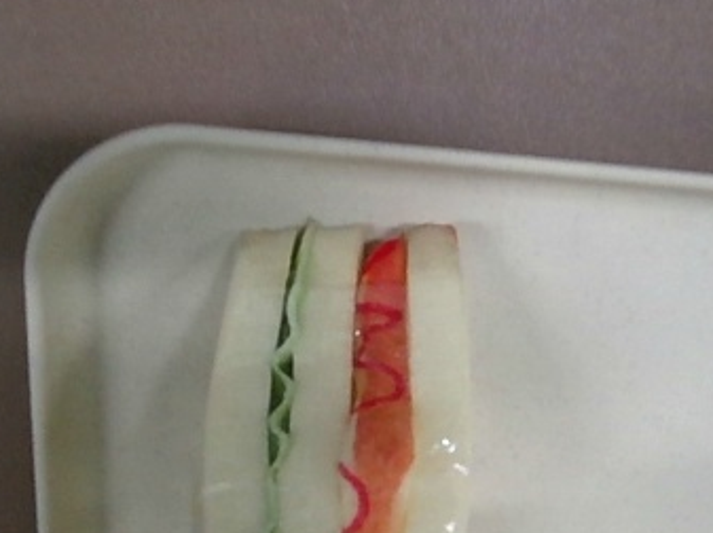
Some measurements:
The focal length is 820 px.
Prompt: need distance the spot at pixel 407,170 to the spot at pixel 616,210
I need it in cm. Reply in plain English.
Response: Straight-line distance, the spot at pixel 407,170 to the spot at pixel 616,210: 4.8 cm.

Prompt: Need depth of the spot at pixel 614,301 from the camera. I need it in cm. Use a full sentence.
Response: In this image, the depth of the spot at pixel 614,301 is roughly 18.5 cm.

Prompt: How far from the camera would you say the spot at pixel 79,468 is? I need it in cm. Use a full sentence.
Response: The range from the camera to the spot at pixel 79,468 is 19.4 cm.

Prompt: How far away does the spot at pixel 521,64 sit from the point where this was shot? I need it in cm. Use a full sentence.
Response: The distance between the lens and the spot at pixel 521,64 is 17.6 cm.

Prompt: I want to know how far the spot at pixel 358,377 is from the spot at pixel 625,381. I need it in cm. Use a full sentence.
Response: distance from the spot at pixel 358,377 to the spot at pixel 625,381 is roughly 8.6 cm

